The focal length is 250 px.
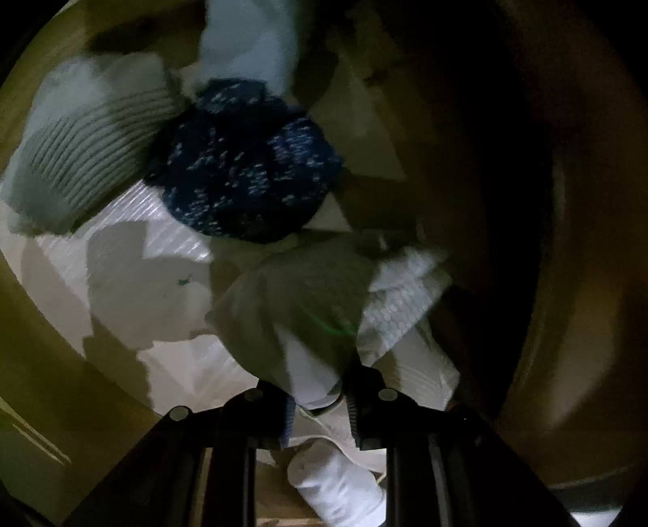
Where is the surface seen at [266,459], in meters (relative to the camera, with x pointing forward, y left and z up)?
(0.160, 0.043, -0.146)

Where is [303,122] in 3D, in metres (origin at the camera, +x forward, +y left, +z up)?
(0.086, 0.007, 0.064)

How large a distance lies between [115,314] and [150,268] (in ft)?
0.097

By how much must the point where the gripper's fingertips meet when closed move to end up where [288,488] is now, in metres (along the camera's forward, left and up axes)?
(0.029, 0.027, -0.148)

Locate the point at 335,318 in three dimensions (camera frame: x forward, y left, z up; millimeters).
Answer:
(92, -6, -15)

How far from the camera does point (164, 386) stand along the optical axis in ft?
0.350

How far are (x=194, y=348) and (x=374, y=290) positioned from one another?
0.309ft

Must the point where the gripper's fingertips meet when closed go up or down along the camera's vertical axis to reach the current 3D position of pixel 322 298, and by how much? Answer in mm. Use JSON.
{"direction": "up", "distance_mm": 27}

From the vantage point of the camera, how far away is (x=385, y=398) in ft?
0.242

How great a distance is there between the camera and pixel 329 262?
0.332ft

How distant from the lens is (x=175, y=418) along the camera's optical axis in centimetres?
6.1

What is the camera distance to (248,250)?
0.391 feet

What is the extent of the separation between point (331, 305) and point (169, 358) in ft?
0.290

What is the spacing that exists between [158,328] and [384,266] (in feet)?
0.359

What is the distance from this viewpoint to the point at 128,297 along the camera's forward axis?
0.090 meters

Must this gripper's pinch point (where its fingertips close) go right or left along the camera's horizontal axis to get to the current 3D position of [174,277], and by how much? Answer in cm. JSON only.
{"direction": "left", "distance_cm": 6.8}

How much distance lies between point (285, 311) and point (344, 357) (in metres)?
0.028

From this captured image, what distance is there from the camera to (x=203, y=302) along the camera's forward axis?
114 millimetres

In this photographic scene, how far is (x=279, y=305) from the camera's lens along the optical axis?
0.093m

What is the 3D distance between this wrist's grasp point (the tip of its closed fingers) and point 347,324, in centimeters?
4.3

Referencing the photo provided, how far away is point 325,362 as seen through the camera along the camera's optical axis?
0.289 ft

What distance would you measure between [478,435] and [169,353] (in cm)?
13.5
